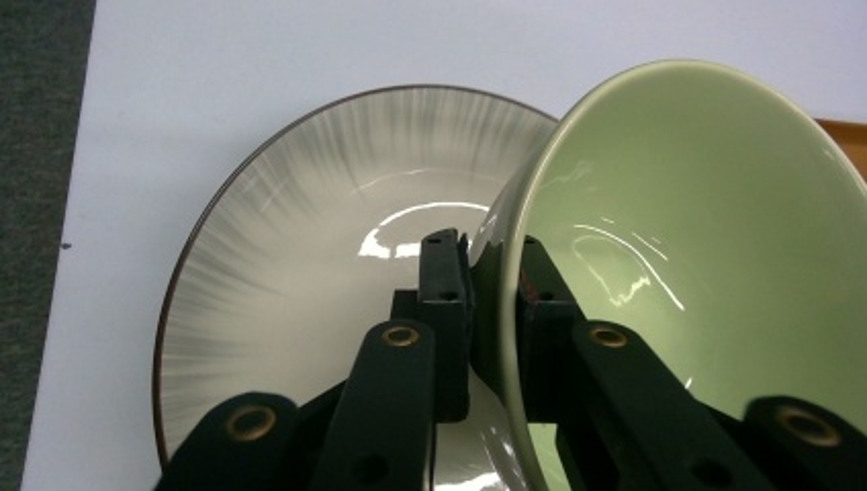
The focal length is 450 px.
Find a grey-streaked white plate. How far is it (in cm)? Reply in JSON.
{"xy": [389, 168], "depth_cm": 16.6}
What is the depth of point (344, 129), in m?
0.150
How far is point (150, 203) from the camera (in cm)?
14.8
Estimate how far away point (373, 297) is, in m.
0.157
